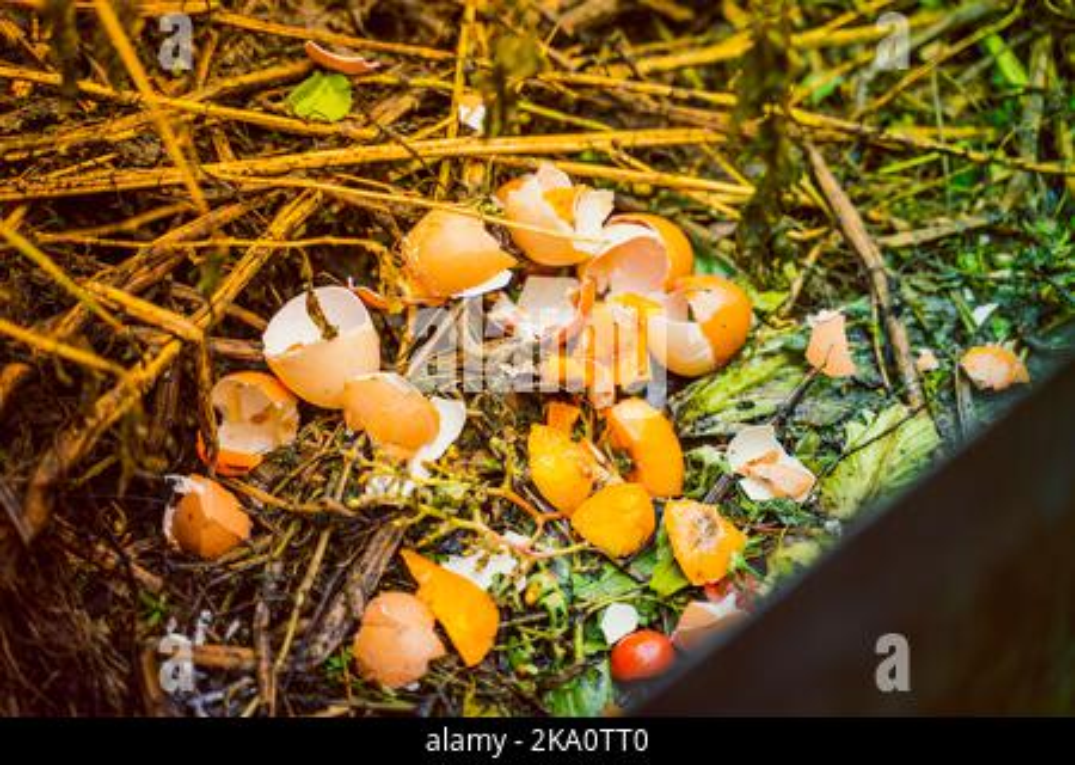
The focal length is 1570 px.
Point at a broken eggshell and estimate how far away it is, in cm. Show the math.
Position in the image: (318, 352)
Opposite edges: (285, 383), (361, 302)
Size in the image = √((361 − 285)² + (383 − 302)²) = 111 px
Actual size ≈ 4.1 cm
Distance from the camera = focal length × actual size ÷ size in the image = 1570 × 4.1 ÷ 111 = 58.0 cm
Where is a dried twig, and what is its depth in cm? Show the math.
Position in the image: (873, 271)
Opposite edges: (808, 142), (923, 402)
Size in the image = √((923 − 808)² + (402 − 142)²) = 284 px
Actual size ≈ 12.1 cm
Distance from the camera = focal length × actual size ÷ size in the image = 1570 × 12.1 ÷ 284 = 66.9 cm
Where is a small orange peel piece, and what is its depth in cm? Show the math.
Position in the image: (457, 606)
Opposite edges: (412, 551), (490, 649)
Size in the image = √((490 − 412)² + (649 − 551)²) = 125 px
Actual size ≈ 4.5 cm
Distance from the camera = focal length × actual size ÷ size in the image = 1570 × 4.5 ÷ 125 = 56.5 cm
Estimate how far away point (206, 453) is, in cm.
58.5
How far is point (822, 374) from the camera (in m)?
0.633
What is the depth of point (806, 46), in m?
0.714
